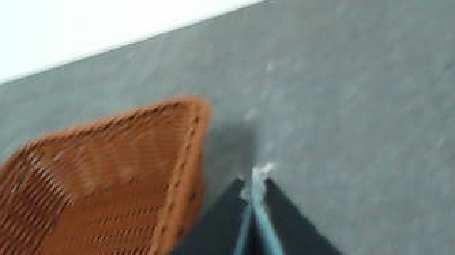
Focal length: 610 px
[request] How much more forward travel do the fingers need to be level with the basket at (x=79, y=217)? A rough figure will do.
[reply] 33 centimetres more.
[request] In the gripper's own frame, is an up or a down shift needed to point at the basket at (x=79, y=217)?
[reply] You'd move down.
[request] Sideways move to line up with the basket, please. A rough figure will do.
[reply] 15 centimetres left, roughly.
